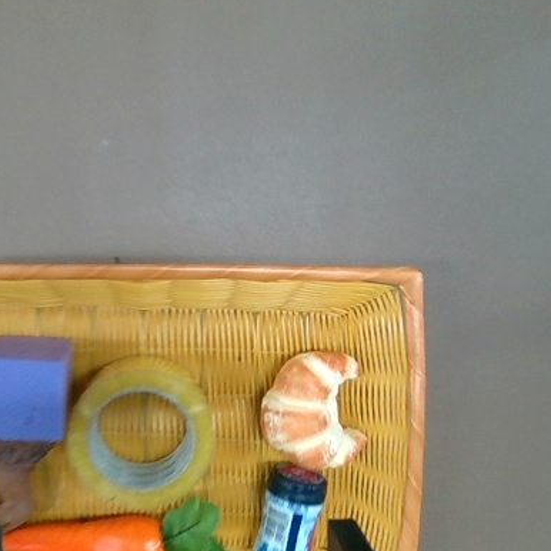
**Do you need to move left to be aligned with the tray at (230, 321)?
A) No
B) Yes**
A

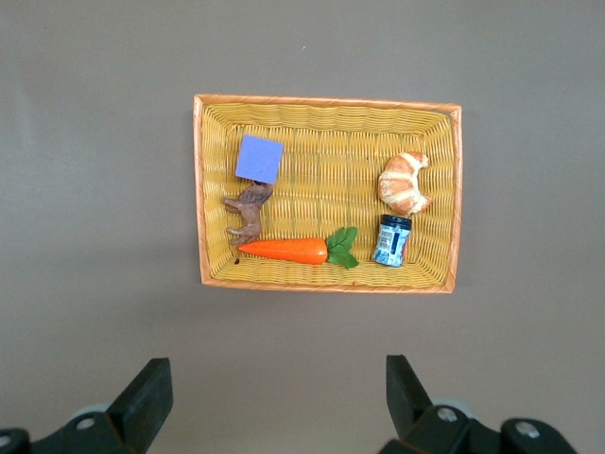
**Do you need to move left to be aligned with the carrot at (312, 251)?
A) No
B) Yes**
A

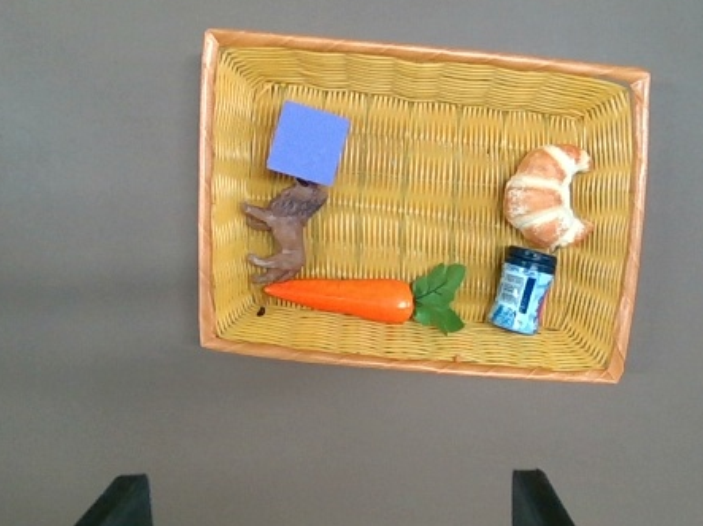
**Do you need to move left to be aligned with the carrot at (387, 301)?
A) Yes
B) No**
B

